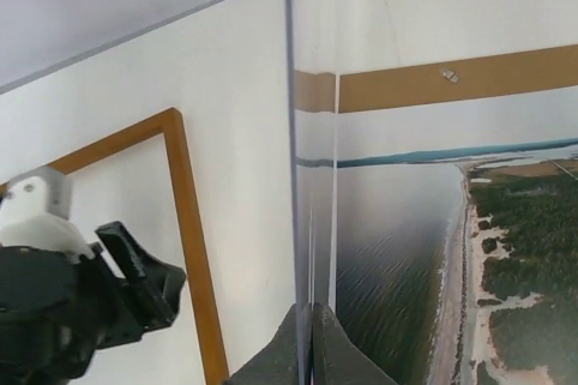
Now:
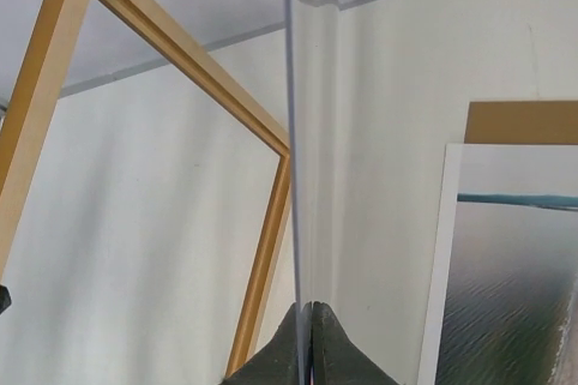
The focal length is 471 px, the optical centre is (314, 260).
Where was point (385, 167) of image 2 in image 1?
[270, 145]
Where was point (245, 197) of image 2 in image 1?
[142, 192]
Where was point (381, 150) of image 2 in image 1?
[265, 130]
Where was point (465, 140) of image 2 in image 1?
[340, 111]
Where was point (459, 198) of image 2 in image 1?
[339, 165]
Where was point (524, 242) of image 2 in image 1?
[400, 198]
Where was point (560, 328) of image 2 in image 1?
[439, 271]
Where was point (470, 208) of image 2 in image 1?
[349, 172]
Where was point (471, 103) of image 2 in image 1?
[342, 76]
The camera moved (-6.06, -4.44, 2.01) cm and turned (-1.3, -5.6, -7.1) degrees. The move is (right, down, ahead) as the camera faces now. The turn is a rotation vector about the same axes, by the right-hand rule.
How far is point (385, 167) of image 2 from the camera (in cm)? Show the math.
In image 1: (270, 145)
Lens distortion: small
With the camera's turn undone = (270, 145) rotated by (1.3, 5.6, 7.1) degrees = (331, 132)
Shift in x = 331 - 385 = -54 px
Pixels from centre = 331 - 314 = 17 px
Depth = (focal length × move right - pixels from centre × move ahead) / shift = (471 × (-6.06) - 17 × 2.01) / (-54) = (-2854.26 - 34.17) / (-54) = -2888.43 / (-54) = 53.5 cm
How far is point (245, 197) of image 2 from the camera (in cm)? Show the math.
In image 1: (142, 192)
Lens distortion: small
With the camera's turn undone = (142, 192) rotated by (1.3, 5.6, 7.1) degrees = (202, 166)
Shift in x = 202 - 245 = -43 px
Pixels from centre = 202 - 314 = -112 px
Depth = (focal length × move right - pixels from centre × move ahead) / shift = (471 × (-6.06) - (-112) × 2.01) / (-43) = (-2854.26 - (-225.12)) / (-43) = -2629.14 / (-43) = 61.1 cm
